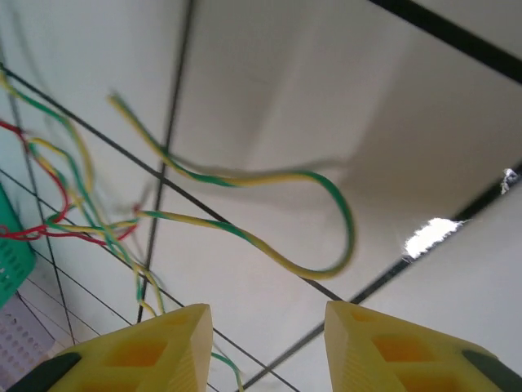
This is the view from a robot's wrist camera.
### After spinning the image half a turn, is the tile near [461, 291] on the right-hand side?
No

### Taking leftward in the camera view as positive, is the sideways position of the tile near [461, 291] minus that of the gripper negative or positive?
Negative

### A person stands in front of the camera, facing it. Which of their hands, left or right, is nearer to the teal basket near [17, 256]?
Right

### Should someone behind the camera, looking the same way, grab the teal basket near [17, 256] with their left or right hand if they want to reach across their body?
Right

